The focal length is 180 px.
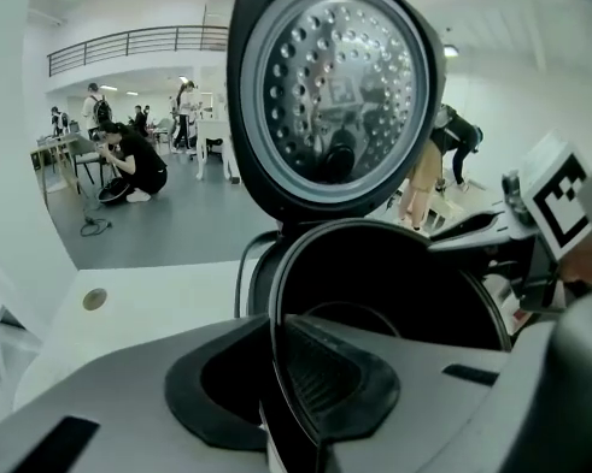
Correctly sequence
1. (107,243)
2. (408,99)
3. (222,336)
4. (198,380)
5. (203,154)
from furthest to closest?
(203,154), (107,243), (408,99), (222,336), (198,380)

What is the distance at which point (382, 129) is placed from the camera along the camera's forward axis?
189mm

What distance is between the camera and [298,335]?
90mm

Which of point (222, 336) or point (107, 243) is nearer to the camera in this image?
point (222, 336)

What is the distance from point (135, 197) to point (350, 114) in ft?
6.851

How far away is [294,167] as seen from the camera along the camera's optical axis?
177mm

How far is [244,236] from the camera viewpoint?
144.1cm

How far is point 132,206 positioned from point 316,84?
2.054 metres

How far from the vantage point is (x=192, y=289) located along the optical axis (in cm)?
32.6

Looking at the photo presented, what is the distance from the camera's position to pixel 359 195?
0.232 metres

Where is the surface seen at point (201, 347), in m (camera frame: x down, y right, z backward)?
(0.045, -0.036, -0.060)

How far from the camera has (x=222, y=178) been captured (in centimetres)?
228.3

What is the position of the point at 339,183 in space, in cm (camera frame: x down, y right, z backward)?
(-6.4, 5.3, -21.5)

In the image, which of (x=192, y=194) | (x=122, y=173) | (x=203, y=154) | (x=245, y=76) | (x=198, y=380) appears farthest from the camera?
(x=203, y=154)

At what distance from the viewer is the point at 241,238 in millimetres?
1405

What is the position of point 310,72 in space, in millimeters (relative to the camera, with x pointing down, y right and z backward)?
(-137, 16, -121)

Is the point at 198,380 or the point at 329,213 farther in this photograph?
the point at 329,213

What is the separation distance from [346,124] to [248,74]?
0.359 feet

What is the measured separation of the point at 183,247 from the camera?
45.99 inches

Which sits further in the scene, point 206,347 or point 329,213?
point 329,213

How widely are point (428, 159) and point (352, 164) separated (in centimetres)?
165.6

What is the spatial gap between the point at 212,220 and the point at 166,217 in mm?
434

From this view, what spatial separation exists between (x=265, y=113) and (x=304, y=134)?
0.044 meters
